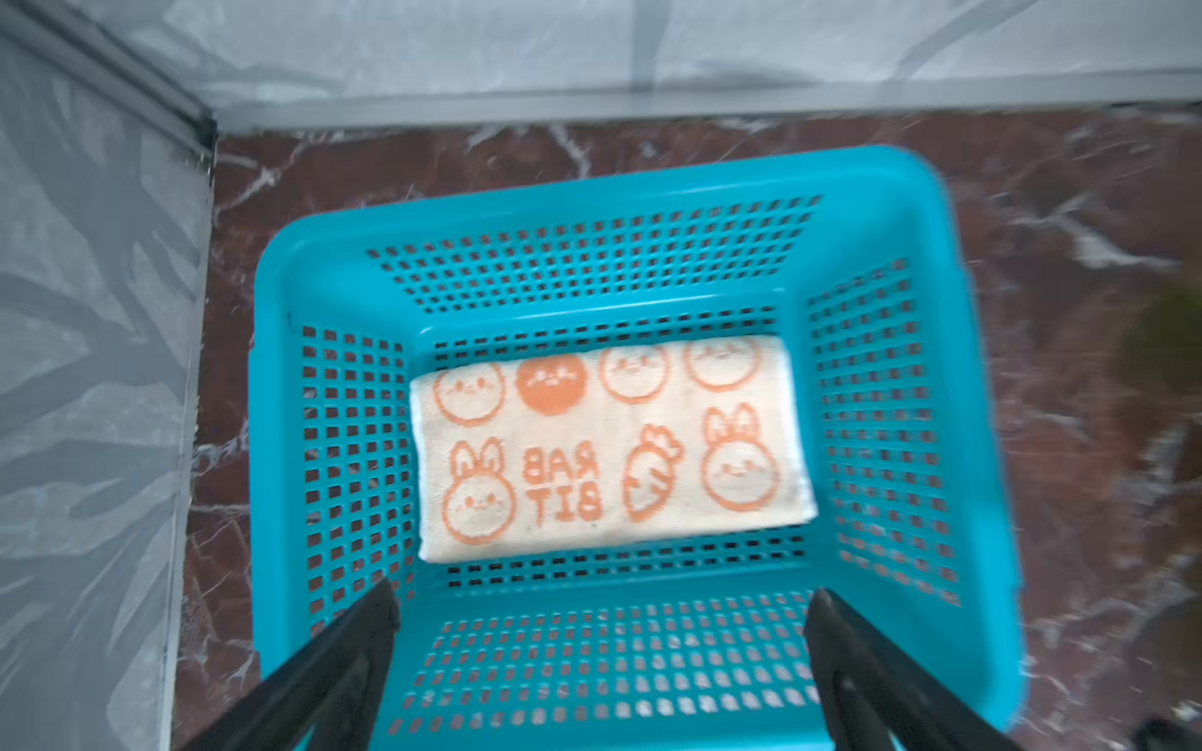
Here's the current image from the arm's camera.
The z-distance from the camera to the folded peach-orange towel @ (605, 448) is 0.291 m.
